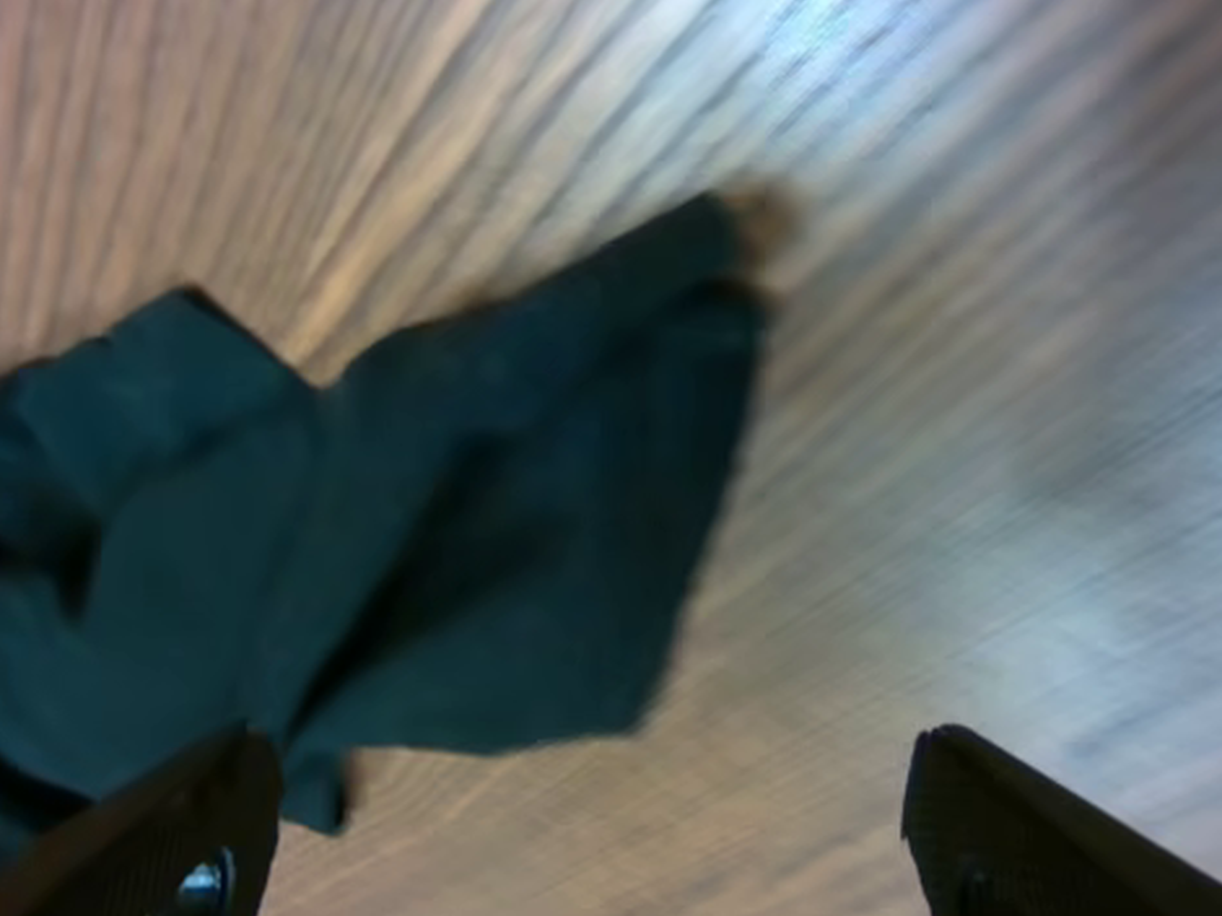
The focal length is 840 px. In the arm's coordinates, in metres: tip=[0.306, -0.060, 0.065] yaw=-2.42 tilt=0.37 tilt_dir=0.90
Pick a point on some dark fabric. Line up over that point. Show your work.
Dark fabric: pixel (128, 548)
Spot straight below the gripper: (733, 476)
Error right in the image ≈ -0.149 m
Error up in the image ≈ -0.046 m
Image right, in the arm's axes = (cos(yaw), sin(yaw)) = (cos(-2.42), sin(-2.42)) = (-0.751, -0.661)
Image up, in the arm's axes = (-sin(yaw), cos(yaw)) = (0.661, -0.751)
Move = error right * image right + error up * image up = -0.149 * (-0.751, -0.661) + (-0.046) * (0.661, -0.751) = (0.081, 0.133) m
New position = tip + move = (0.306, -0.060) + (0.081, 0.133) = (0.387, 0.073) m
Length of the move = sqrt(0.081^2 + 0.133^2) = 0.156 m
Lined up to begin with (within 0.02 m)? 0.156 >= 0.02, so no
